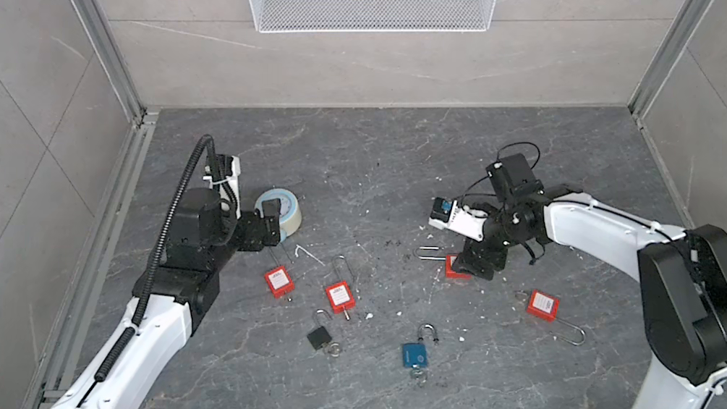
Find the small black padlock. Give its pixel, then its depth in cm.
(320, 336), 89.3 cm
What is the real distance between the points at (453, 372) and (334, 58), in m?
0.676
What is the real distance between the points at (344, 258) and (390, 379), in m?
0.230
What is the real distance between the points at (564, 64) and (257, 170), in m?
0.723
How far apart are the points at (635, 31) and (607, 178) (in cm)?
31.7
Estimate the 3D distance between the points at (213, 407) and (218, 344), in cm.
9.7
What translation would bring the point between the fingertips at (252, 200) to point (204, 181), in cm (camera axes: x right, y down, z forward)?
-4.2, -3.7, -12.2
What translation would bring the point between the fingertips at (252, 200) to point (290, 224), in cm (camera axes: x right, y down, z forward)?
4.3, 5.7, 12.8
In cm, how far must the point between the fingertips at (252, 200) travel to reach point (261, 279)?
18.2
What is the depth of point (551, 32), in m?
1.109
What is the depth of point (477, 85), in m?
1.230
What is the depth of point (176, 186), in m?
1.096
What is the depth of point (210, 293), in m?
0.632
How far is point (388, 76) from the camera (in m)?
1.211
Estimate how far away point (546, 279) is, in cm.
96.2
